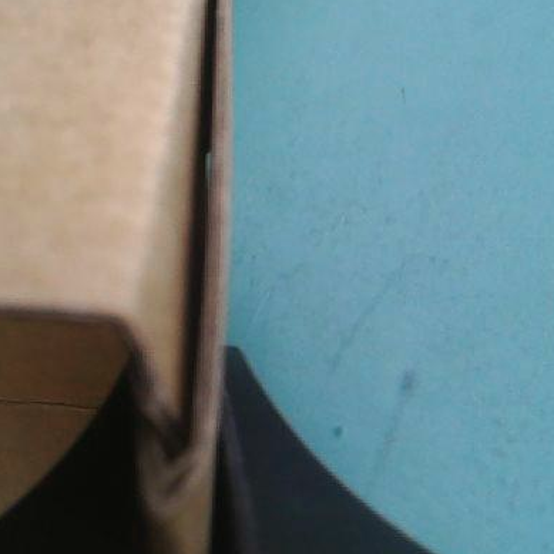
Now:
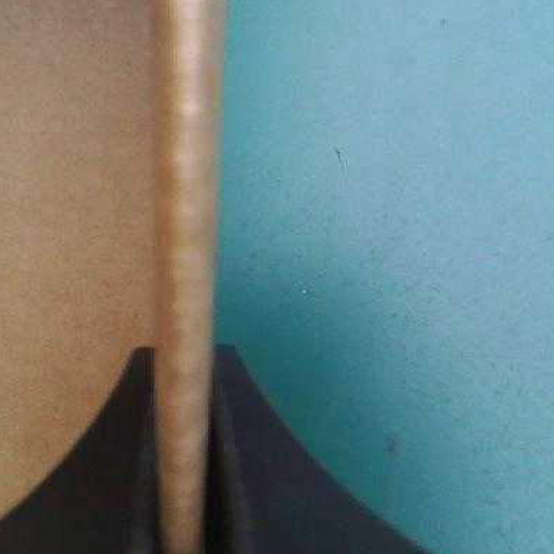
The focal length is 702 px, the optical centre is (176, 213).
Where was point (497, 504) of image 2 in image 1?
[506, 457]
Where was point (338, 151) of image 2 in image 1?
[405, 90]
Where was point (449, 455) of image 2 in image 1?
[466, 402]
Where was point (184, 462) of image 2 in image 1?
moved
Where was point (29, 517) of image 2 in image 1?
on the gripper
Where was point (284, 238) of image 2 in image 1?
[334, 163]
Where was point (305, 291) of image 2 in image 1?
[347, 218]
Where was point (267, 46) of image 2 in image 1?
out of view
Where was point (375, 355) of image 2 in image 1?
[408, 293]
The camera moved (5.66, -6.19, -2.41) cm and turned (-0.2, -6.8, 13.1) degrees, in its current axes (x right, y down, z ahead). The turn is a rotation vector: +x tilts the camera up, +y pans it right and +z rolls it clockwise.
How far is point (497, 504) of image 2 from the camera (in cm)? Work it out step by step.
Match in image 1: (506, 457)
Lens distortion: small
Without the rotation = (506, 457) rotated by (0.2, 6.8, -13.1) degrees = (665, 375)
Shift in x = 665 - 497 = 168 px
Pixels from centre = 665 - 176 = 489 px
Depth = (focal length × move right - pixels from centre × move ahead) / shift = (702 × 5.66 - 489 × (-2.41)) / 168 = (3973.32 - (-1178.49)) / 168 = 5151.81 / 168 = 30.7 cm
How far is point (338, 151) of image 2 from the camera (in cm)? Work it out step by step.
Match in image 1: (405, 90)
Lens distortion: small
Without the rotation = (405, 90) rotated by (0.2, 6.8, -13.1) degrees = (464, 21)
Shift in y = 21 - 151 = -130 px
Pixels from centre = 21 - 213 = -192 px
Depth = (focal length × move down - pixels from centre × move ahead) / shift = (702 × (-6.19) - (-192) × (-2.41)) / (-130) = (-4345.38 - 462.72) / (-130) = -4808.1 / (-130) = 37.0 cm
